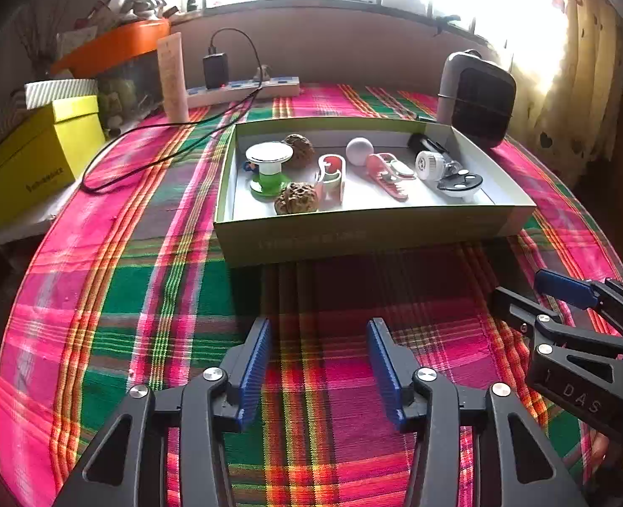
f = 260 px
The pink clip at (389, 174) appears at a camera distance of 197mm.
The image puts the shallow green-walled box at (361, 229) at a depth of 140mm.
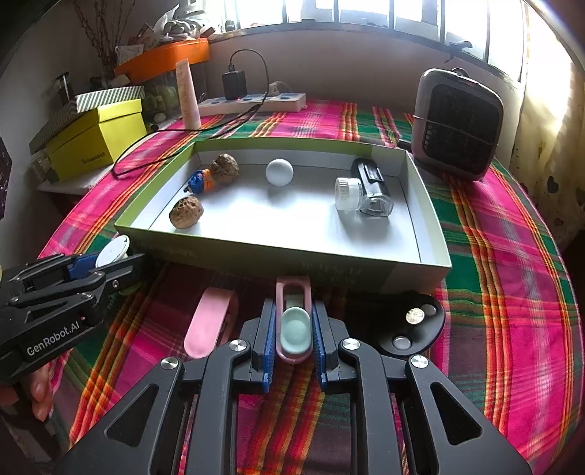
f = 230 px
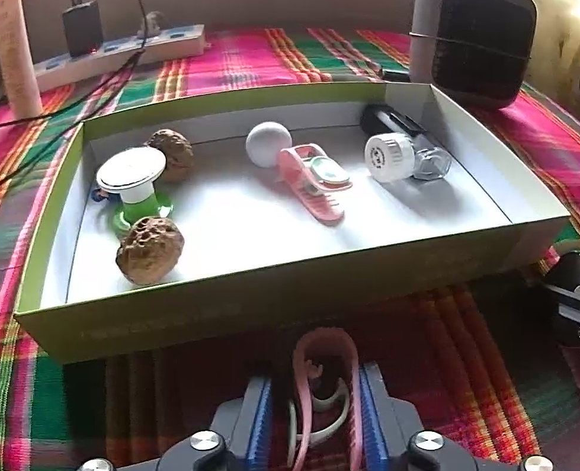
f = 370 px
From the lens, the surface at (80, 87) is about 345mm away.
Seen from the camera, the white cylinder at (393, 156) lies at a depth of 187mm.
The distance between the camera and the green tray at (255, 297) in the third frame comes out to 119mm.
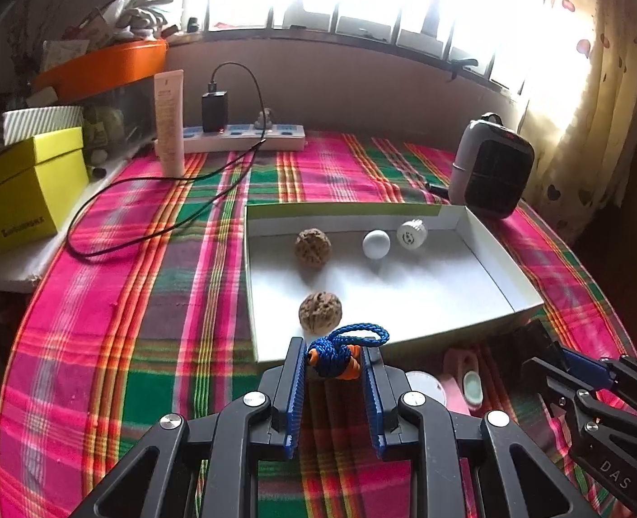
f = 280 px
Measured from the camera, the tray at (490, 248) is 252mm away.
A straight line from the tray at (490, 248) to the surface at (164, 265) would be 317mm long.
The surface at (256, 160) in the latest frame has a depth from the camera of 387mm.
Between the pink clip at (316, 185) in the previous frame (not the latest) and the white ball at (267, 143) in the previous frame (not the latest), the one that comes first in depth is the pink clip.
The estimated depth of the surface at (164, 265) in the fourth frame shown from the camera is 218mm.
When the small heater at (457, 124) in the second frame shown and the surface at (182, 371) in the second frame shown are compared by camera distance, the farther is the small heater at (457, 124) in the second frame shown.
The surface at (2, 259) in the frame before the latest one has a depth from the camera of 162mm.
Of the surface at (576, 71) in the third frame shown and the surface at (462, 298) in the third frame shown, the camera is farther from the surface at (576, 71) in the third frame shown.
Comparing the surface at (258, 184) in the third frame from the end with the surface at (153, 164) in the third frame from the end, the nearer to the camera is the surface at (258, 184) in the third frame from the end.
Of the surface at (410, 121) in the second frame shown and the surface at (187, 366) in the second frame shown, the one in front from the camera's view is the surface at (187, 366) in the second frame shown.
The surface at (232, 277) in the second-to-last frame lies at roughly 109mm from the camera.
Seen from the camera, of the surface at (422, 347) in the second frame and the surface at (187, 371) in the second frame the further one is the surface at (422, 347) in the second frame.
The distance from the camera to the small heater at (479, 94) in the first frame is 243mm.
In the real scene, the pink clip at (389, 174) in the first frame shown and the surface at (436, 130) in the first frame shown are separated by 120mm, point to point.
